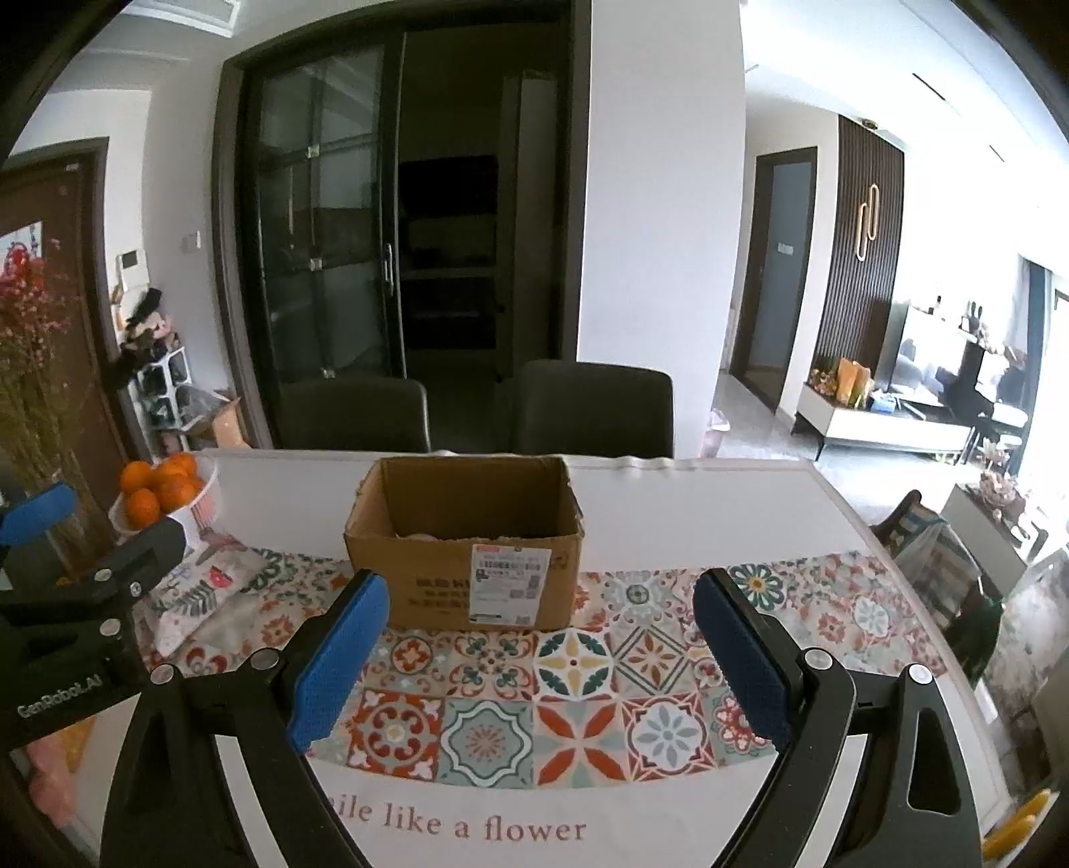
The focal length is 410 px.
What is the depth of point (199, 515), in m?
0.52
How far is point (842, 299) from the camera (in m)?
2.06
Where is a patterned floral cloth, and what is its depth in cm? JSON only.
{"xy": [618, 697], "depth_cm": 38.3}
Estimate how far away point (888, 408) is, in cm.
206.6
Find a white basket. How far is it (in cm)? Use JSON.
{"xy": [198, 513], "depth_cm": 51.4}
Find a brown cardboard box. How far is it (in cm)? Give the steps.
Pixel: (510, 501)
Endpoints: (464, 457), (464, 629)
Apparent size = 629 - 457 = 172 px
Actual size: about 20.5 cm
Depth = focal length * actual size / apparent size = 410 * 20.5 / 172 = 48.9 cm
